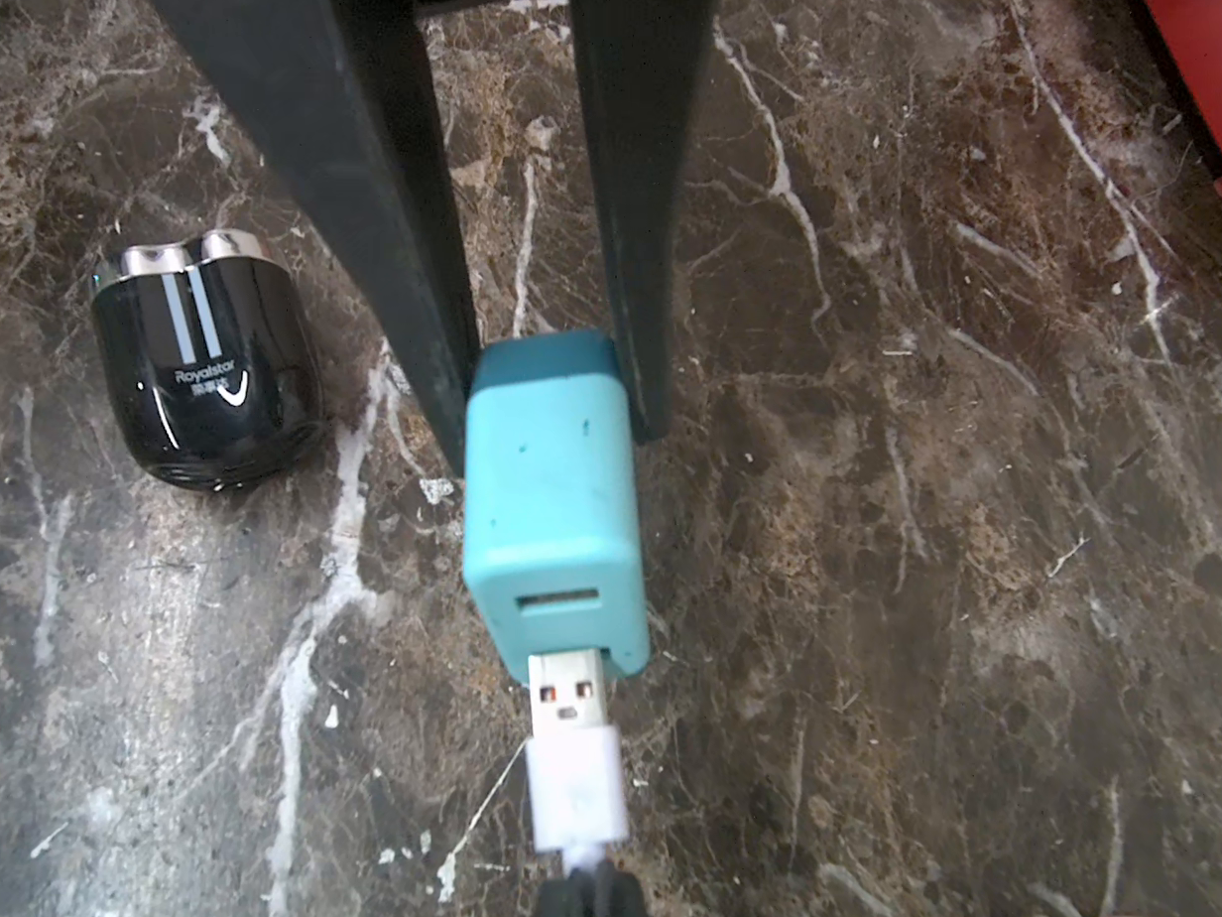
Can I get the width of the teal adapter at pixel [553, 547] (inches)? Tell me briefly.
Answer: The span of the teal adapter at pixel [553, 547] from edge to edge is 1 inch.
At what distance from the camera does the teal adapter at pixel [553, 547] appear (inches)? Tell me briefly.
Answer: Looking through the camera, the teal adapter at pixel [553, 547] is about 4 inches away.
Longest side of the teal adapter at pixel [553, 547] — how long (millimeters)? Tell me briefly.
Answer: Physically, the teal adapter at pixel [553, 547] is about 49 millimeters in length.
